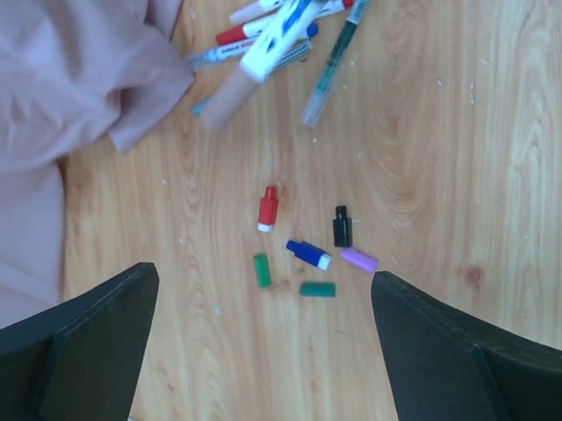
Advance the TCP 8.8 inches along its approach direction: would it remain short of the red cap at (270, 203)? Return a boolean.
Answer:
False
